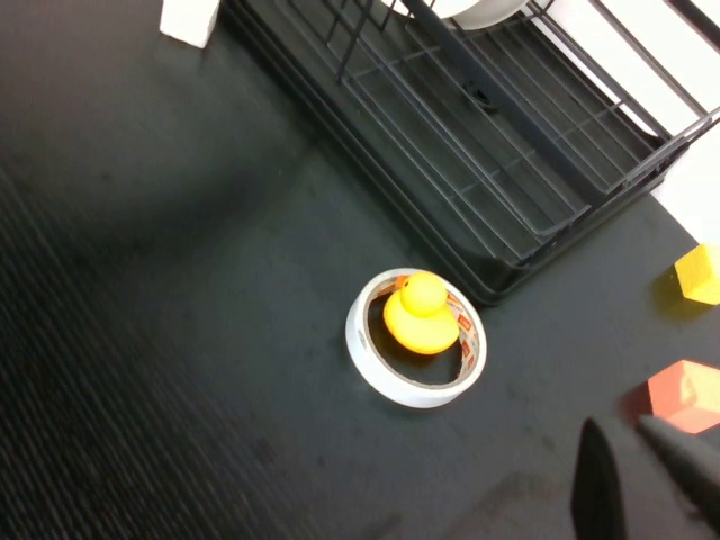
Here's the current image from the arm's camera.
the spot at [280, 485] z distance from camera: 39.7 cm
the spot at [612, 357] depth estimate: 56.1 cm
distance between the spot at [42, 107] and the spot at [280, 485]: 29.0 cm
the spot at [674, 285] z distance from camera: 63.9 cm
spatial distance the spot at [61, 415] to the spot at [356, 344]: 18.0 cm
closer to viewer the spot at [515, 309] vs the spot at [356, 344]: The spot at [356, 344]
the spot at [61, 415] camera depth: 36.8 cm
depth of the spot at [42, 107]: 45.4 cm
